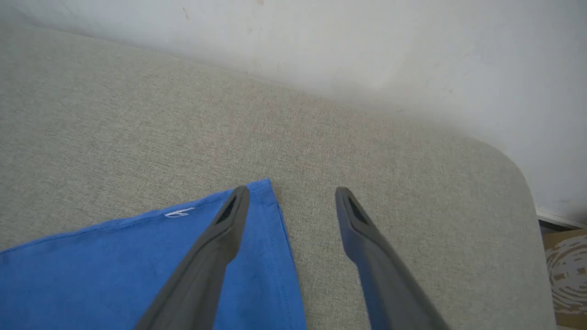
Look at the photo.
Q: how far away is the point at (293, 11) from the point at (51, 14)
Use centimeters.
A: 51.0 centimeters
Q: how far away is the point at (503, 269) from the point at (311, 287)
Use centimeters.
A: 21.8 centimeters
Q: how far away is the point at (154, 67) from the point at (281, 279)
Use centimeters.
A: 30.8 centimeters
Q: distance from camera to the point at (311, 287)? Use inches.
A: 7.8 inches
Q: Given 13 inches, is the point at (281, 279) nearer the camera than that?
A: Yes
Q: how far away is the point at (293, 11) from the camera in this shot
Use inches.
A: 12.3 inches
